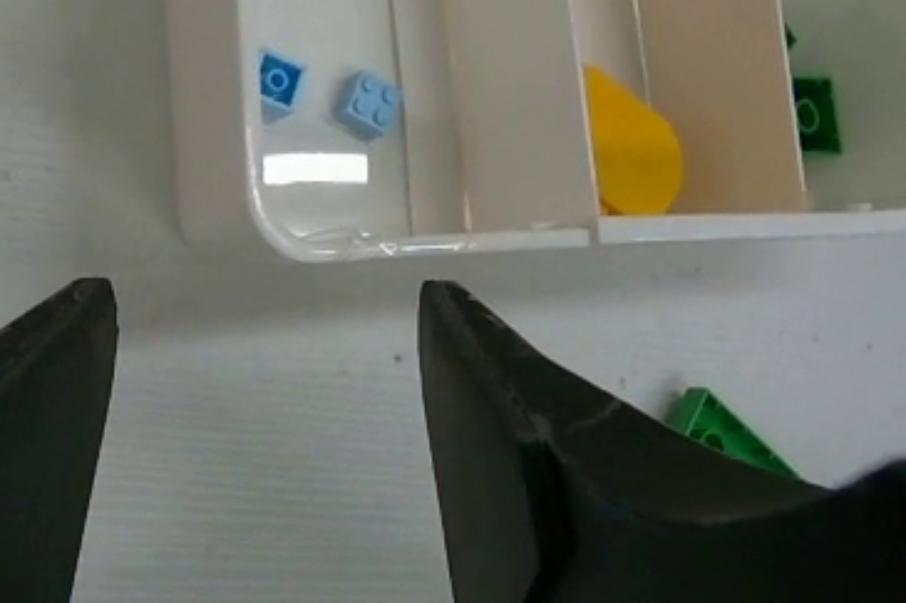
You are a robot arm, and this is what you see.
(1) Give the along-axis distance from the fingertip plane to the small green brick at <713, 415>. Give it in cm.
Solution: about 7.9 cm
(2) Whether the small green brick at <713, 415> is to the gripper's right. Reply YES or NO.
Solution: YES
